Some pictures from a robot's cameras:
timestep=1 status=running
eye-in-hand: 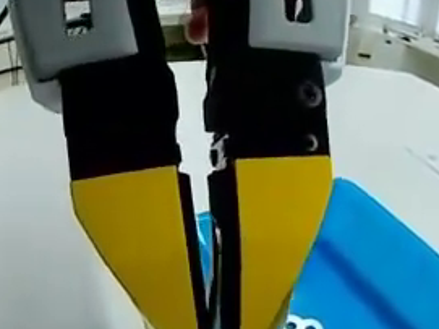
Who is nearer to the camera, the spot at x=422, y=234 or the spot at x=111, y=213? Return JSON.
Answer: {"value": "spot at x=111, y=213"}
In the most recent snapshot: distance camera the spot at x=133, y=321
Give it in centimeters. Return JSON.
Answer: {"value_cm": 17.5}
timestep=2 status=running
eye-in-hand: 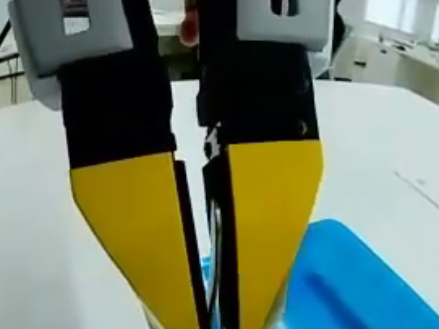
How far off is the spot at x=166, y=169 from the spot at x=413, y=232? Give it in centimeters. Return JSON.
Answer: {"value_cm": 34.9}
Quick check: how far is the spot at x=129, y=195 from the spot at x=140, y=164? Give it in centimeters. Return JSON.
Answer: {"value_cm": 0.6}
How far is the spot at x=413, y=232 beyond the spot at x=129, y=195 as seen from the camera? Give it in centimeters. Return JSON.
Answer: {"value_cm": 26.2}
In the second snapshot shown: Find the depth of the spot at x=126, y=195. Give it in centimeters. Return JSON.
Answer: {"value_cm": 6.4}
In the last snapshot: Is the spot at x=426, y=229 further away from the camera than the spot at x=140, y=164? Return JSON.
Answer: {"value": true}
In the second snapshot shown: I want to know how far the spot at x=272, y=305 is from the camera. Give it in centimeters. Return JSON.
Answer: {"value_cm": 7.1}
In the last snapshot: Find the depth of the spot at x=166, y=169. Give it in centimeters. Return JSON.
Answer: {"value_cm": 6.5}
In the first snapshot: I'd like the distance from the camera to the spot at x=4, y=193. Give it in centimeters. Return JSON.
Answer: {"value_cm": 27.6}
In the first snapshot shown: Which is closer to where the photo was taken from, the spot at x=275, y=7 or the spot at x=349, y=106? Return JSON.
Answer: {"value": "spot at x=275, y=7"}
